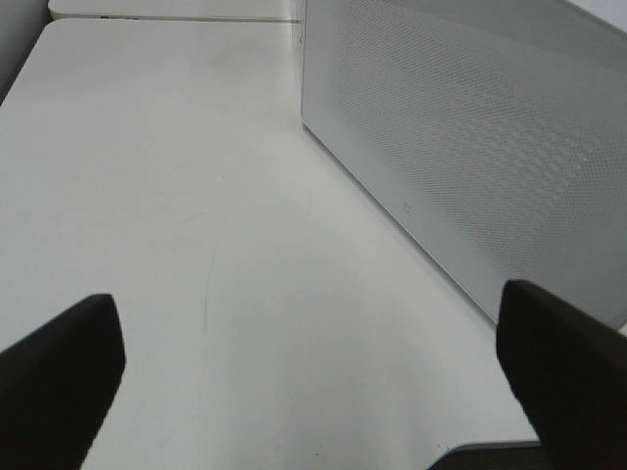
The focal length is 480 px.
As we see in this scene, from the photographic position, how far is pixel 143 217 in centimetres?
45.6

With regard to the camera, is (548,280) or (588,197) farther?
(548,280)

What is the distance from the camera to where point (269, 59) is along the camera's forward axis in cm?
63.4

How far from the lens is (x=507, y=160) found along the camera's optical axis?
0.312m

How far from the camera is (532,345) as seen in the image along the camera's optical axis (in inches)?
4.19

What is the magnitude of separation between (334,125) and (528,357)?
1.286 ft

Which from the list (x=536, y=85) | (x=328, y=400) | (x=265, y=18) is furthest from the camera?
(x=265, y=18)

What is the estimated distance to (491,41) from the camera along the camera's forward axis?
11.30 inches

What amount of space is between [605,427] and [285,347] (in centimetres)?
31.5

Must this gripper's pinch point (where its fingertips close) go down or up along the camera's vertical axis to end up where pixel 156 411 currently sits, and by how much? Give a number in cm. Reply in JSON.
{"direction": "down", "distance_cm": 10.9}

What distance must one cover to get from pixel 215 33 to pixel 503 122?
479 mm

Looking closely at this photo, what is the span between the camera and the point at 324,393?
14.19 inches

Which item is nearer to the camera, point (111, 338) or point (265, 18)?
point (111, 338)

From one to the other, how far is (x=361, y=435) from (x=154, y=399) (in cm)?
15.0

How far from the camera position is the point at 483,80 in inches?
11.96

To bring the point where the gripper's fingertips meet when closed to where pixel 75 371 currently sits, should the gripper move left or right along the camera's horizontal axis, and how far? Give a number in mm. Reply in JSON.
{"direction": "left", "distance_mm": 48}

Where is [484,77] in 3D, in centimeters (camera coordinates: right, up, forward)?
(10.7, 8.4, 30.2)

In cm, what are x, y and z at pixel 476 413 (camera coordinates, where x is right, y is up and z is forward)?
(12.1, -14.7, 35.8)

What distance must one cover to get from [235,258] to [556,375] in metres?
0.354

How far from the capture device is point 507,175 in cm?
31.8

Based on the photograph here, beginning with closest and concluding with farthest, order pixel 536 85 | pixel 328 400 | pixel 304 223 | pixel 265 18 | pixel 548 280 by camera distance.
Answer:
pixel 536 85 → pixel 548 280 → pixel 328 400 → pixel 304 223 → pixel 265 18

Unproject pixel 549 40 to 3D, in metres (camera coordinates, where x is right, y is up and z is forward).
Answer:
(0.124, 0.091, 0.256)

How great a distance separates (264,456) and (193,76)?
0.445 meters

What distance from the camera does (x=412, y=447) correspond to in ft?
1.116

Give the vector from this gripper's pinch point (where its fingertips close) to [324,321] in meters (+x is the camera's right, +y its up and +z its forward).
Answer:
(0.011, -0.057, 0.276)

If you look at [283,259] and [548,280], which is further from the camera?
[283,259]

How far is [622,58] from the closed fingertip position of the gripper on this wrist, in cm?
20.8
